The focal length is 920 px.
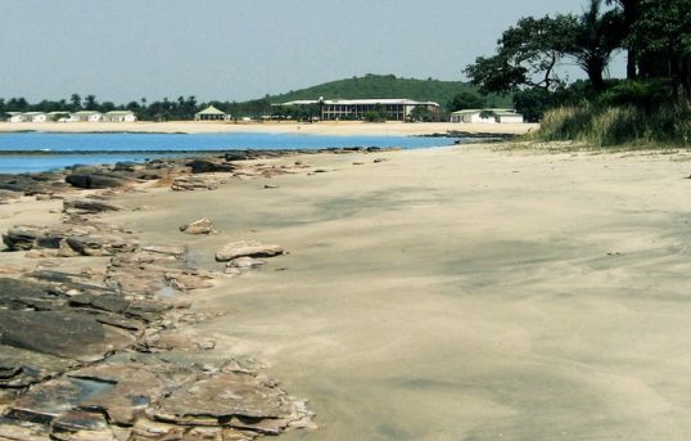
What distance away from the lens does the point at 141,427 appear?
4066 mm

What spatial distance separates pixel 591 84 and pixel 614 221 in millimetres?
26955

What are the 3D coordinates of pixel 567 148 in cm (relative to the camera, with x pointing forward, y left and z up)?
(2185, -516, 170)

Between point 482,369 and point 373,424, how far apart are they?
0.86m

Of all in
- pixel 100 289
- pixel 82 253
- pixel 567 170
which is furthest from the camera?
pixel 567 170

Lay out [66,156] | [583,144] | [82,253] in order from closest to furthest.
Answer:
[82,253] → [583,144] → [66,156]

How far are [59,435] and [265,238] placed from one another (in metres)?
6.12

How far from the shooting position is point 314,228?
413 inches

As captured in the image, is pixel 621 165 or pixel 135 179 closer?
pixel 621 165

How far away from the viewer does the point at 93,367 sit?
4.98 m

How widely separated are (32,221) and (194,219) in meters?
2.40

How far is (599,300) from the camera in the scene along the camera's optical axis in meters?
6.01

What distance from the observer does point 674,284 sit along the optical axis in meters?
6.21

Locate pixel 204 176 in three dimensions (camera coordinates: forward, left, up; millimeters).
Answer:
(20971, 3254, 1006)

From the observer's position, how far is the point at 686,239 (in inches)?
300

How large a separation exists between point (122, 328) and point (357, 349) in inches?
63.1

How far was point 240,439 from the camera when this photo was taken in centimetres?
406

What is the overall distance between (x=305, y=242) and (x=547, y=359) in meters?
4.73

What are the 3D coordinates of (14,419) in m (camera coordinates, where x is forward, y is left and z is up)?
(4.07, 1.48, -0.89)

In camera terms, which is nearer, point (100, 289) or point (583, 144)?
point (100, 289)

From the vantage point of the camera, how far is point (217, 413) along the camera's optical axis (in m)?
4.18

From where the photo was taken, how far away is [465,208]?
1064 centimetres

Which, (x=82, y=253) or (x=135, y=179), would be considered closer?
(x=82, y=253)
